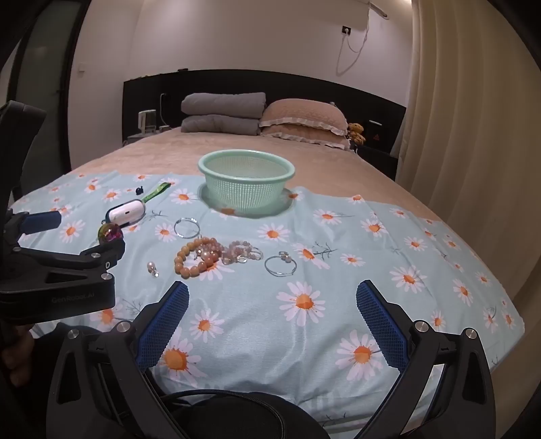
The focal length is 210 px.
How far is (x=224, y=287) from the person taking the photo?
0.773 feet

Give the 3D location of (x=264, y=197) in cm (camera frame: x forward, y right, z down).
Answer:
(40.2, -0.9, -5.2)

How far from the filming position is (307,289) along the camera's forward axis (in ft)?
0.817

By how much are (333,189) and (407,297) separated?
40.4 cm

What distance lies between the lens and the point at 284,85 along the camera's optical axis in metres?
1.578

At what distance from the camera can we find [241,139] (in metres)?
1.194

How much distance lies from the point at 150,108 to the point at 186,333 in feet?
7.631

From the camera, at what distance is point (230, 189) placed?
37.4 centimetres

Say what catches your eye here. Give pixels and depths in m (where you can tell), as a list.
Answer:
- mint green basket (246,184): 0.359 m
- green strap (157,192): 0.413 m
- orange bead bracelet (193,260)
- pearl earring (152,268): 0.238 m
- iridescent ball (110,233): 0.254 m
- thin silver bangle (187,227)

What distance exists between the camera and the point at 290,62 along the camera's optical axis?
149.7 cm

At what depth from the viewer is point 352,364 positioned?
0.541ft

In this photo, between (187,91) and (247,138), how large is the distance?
3.467ft

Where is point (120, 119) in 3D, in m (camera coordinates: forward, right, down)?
(1.701, -1.719, -1.209)

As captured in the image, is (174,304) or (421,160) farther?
(421,160)

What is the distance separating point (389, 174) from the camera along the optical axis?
1614 millimetres

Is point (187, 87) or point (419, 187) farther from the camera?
point (187, 87)

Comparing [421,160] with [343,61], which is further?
[343,61]

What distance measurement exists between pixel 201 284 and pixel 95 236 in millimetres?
221
